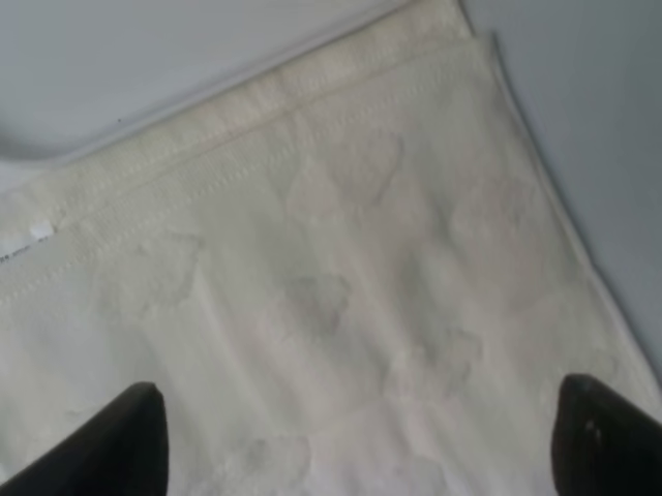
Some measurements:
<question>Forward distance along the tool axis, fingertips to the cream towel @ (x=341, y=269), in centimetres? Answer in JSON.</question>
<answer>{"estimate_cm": 11.8}</answer>
